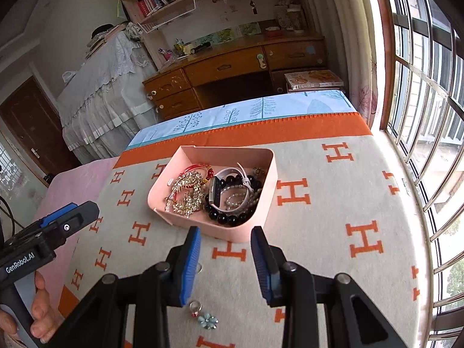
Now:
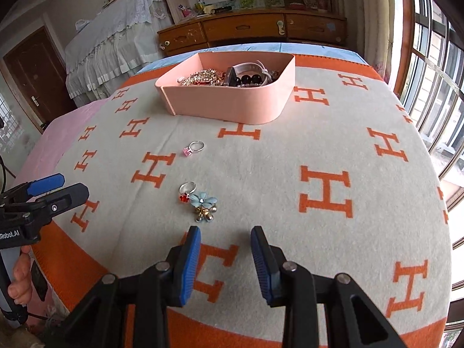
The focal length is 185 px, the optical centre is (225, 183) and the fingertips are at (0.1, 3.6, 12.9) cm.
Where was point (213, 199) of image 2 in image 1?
[215, 319]
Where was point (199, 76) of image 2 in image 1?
[186, 179]
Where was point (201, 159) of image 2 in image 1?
[202, 281]
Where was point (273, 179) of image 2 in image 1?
[256, 299]
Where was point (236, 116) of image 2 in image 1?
[224, 238]
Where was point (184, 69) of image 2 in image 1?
[170, 171]
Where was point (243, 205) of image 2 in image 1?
[236, 320]
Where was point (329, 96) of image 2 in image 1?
[311, 188]
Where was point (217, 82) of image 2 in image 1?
[203, 187]
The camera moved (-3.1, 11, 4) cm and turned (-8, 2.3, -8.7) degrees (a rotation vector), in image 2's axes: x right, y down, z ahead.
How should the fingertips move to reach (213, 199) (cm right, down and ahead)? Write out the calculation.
Same point in image 1: (215, 319)
Lens distortion: too large to triangulate
Estimated depth: about 14.3 cm
Right of the camera = (x - centre x) * depth / focal length = (213 - 225) * 14.3 / 185 = -0.9 cm
Down from the camera = (y - centre y) * depth / focal length = (199 - 183) * 14.3 / 185 = 1.2 cm
From the fingertips = (right, down, depth) - fingertips = (-0.9, 1.2, 14.3) - (0.1, 3.6, 12.9) = (-1.0, -2.4, 1.4) cm
Is that point where the fingertips would close? no
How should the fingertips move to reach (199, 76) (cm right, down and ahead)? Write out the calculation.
Same point in image 1: (186, 179)
Lens distortion: too large to triangulate
Estimated depth: about 25.2 cm
Right of the camera: about -4.0 cm
Down from the camera: about -16.7 cm
From the fingertips = (right, down, depth) - fingertips = (-4.0, -16.7, 25.2) - (0.1, 3.6, 12.9) = (-4.1, -20.3, 12.3) cm
Is that point where the fingertips would close? no
